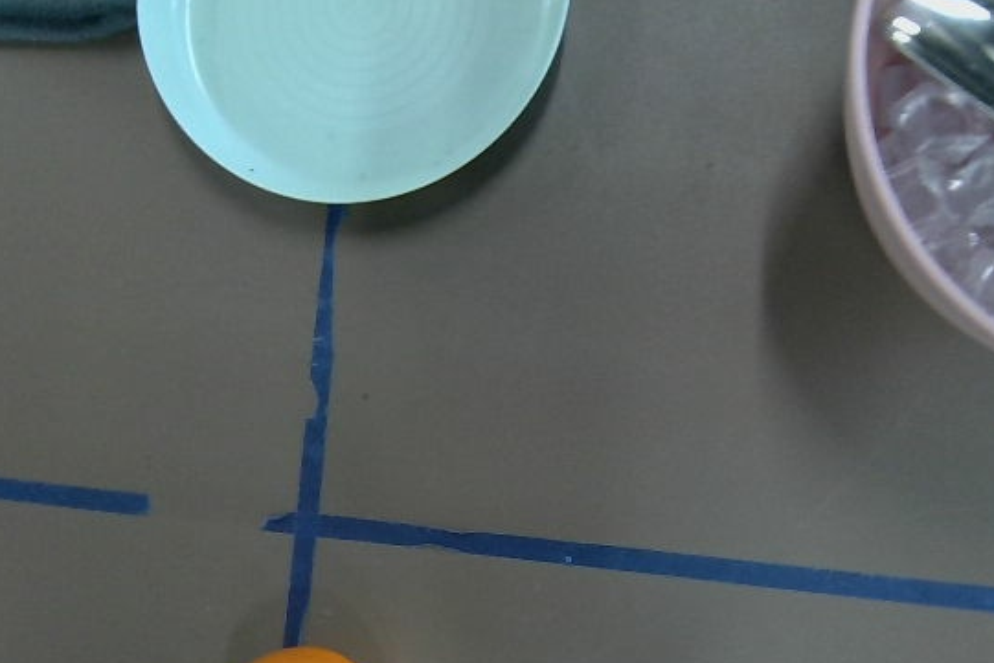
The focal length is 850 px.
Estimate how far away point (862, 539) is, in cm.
33.9
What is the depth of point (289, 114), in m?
0.37
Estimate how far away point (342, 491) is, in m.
0.36
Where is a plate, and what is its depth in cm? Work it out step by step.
Pixel: (331, 76)
Edges: (153, 78), (542, 78)
Span in the image = 542 - 153 = 389 px
Actual span: about 16.7 cm
Distance from the camera = focal length * actual span / span in the image = 850 * 16.7 / 389 = 36.5 cm
